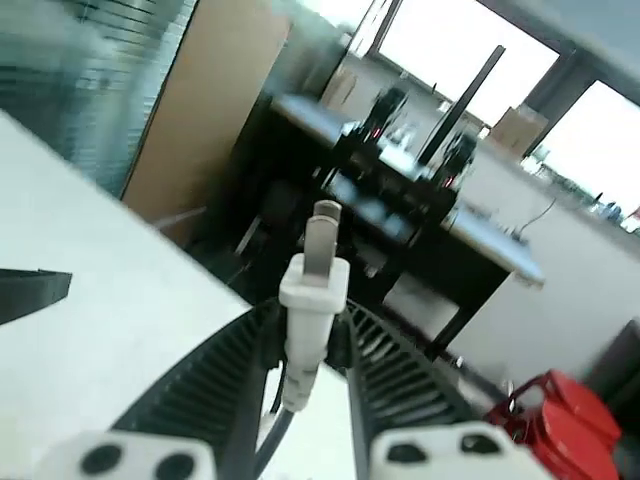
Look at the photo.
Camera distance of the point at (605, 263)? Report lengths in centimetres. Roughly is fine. 193 cm
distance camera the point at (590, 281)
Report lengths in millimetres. 1955 mm
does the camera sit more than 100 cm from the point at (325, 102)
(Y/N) Y
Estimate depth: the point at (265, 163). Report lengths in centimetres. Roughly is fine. 168 cm
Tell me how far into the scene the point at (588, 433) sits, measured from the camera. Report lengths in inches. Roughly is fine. 56 in
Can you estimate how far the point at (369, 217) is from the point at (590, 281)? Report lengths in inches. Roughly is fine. 48 in
